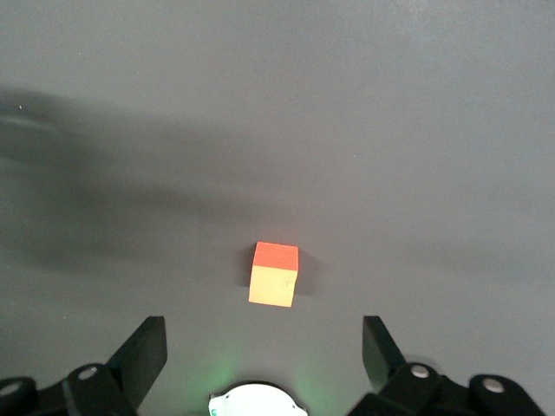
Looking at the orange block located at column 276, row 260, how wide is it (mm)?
60 millimeters.
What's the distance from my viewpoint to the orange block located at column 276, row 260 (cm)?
45.8 centimeters.
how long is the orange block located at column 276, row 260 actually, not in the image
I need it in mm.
84 millimeters.
